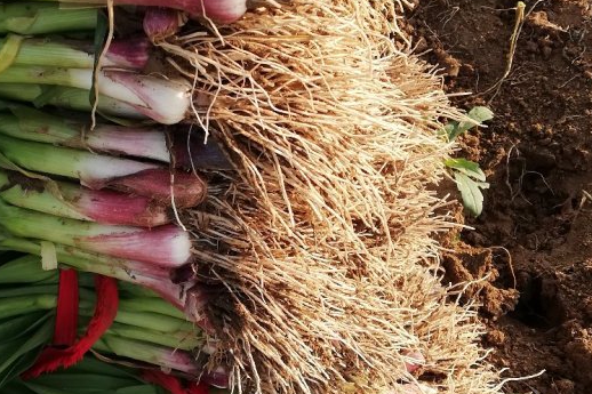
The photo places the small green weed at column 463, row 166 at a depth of 69.5 centimeters.
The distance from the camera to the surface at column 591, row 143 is 69.4 centimeters.
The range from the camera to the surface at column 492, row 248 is 68.9 centimeters.
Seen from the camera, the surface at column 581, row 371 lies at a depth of 66.3 centimeters.
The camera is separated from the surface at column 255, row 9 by 50.4 centimeters.
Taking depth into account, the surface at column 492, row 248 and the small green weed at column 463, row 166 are 4.4 centimeters apart.
